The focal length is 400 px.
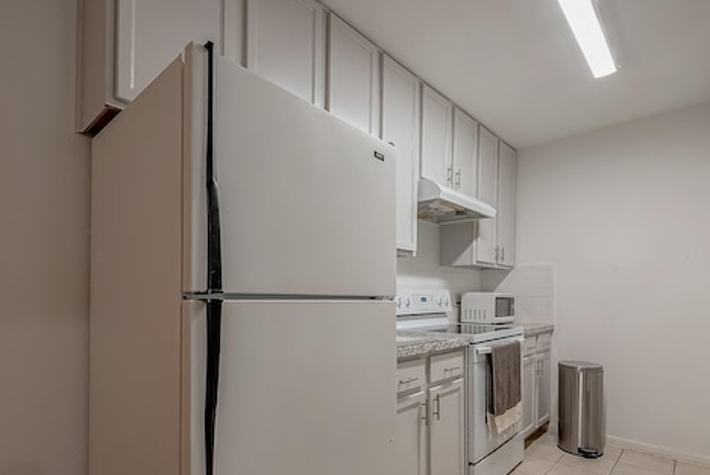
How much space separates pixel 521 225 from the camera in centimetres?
374

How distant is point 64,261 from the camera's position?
1.37 m

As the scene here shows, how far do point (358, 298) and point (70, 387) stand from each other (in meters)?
1.03

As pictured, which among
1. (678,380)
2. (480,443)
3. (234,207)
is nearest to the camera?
(234,207)

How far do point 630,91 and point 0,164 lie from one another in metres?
3.39

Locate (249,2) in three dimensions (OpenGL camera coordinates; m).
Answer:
(-0.41, 0.91, -1.65)

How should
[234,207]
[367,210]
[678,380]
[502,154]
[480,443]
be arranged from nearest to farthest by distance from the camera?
[234,207], [367,210], [480,443], [678,380], [502,154]

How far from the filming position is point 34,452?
124cm

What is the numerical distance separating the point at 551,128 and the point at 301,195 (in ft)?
9.71

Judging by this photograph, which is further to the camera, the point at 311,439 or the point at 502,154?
the point at 502,154

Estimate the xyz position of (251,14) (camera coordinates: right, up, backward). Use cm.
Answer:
(-41, 86, -165)

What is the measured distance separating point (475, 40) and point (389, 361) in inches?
70.6

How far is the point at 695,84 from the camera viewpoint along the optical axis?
267 centimetres

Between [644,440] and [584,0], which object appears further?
[644,440]

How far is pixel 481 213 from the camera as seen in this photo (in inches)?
112

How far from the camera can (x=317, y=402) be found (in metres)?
1.10

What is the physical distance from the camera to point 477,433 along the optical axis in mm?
2142

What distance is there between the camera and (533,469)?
2562 millimetres

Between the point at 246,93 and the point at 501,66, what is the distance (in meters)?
1.97

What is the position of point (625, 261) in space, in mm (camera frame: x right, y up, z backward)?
(2112, -200, -3132)

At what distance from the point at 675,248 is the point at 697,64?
1248 mm

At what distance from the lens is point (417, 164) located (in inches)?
99.6
